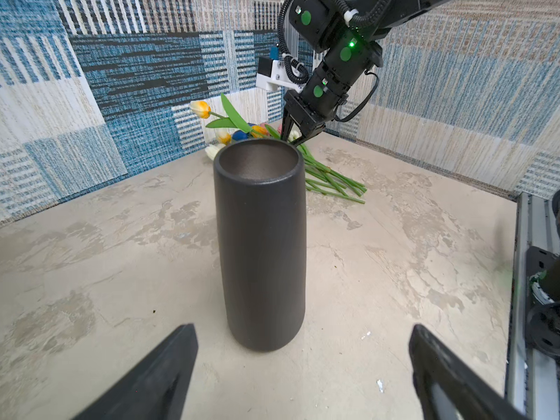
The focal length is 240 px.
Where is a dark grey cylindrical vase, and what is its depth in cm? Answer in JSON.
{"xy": [258, 168], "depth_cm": 20.8}
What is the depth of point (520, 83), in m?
0.49
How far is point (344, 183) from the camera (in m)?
0.56
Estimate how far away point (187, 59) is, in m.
0.57
